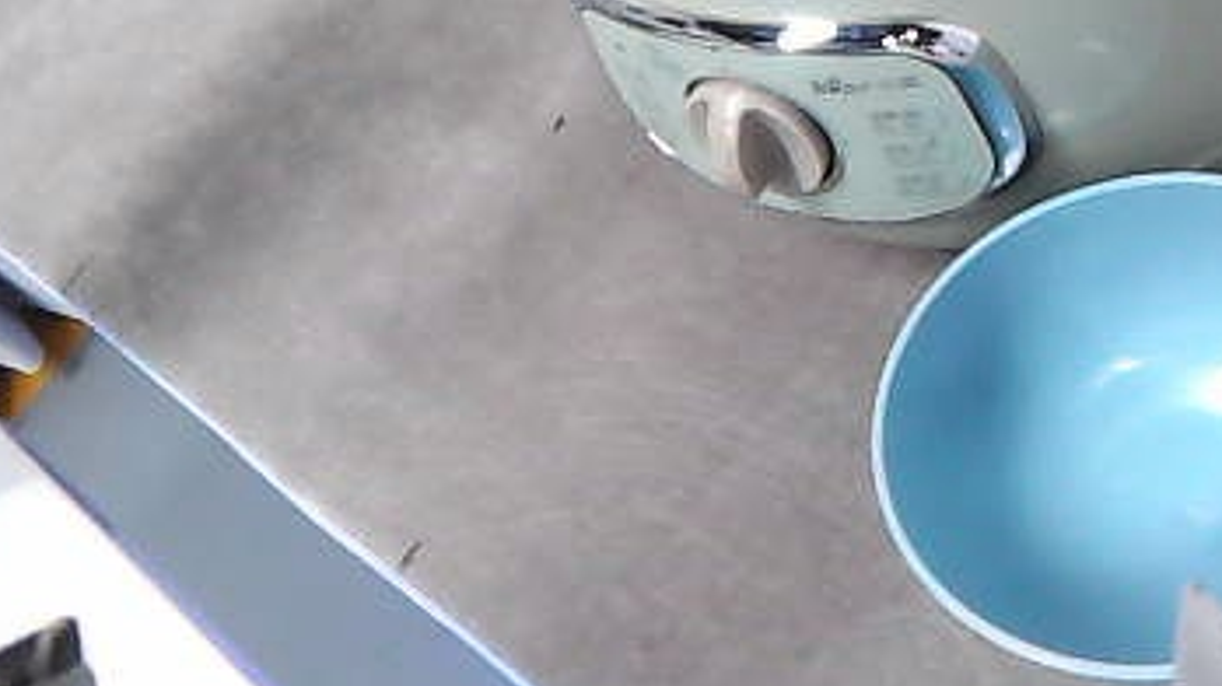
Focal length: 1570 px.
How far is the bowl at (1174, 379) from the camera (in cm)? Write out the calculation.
Actual size ≈ 11.3 cm
Edges: (1160, 176), (1160, 677)
Size in pixels = 677 − 176 = 501 px
Distance = focal length × actual size ÷ size in pixels = 1570 × 11.3 ÷ 501 = 35.4 cm
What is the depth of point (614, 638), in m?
0.435
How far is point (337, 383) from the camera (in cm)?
52.6
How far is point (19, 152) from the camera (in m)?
0.664
